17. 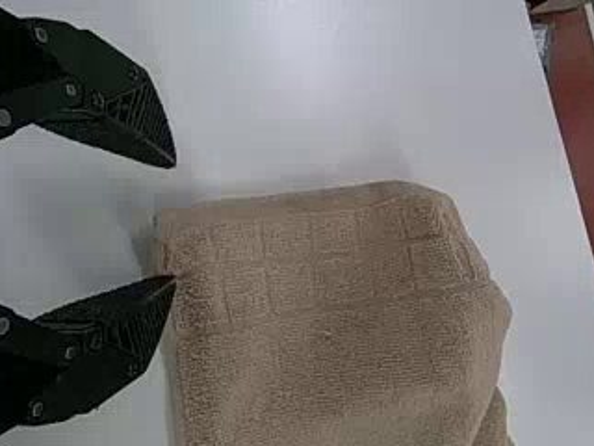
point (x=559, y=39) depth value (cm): 205.7
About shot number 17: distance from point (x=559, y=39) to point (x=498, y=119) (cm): 227.0
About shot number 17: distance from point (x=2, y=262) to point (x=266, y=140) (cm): 15.6
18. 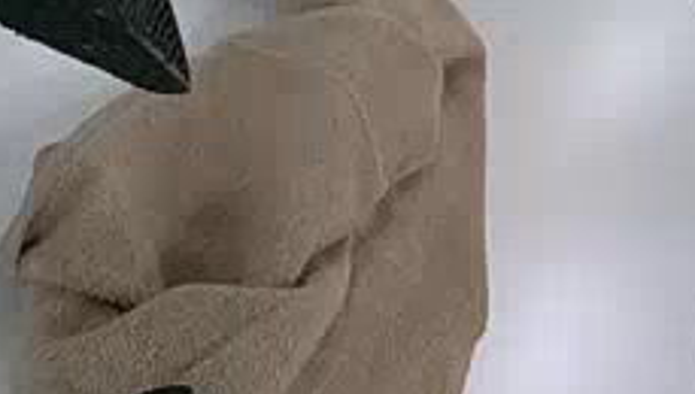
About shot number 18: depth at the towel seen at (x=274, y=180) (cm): 31.7
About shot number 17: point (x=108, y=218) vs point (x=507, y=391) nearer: point (x=108, y=218)
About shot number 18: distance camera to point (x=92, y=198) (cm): 28.2
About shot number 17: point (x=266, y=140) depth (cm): 26.2
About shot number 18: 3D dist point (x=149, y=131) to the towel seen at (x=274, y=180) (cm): 5.8
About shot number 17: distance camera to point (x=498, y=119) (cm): 36.0
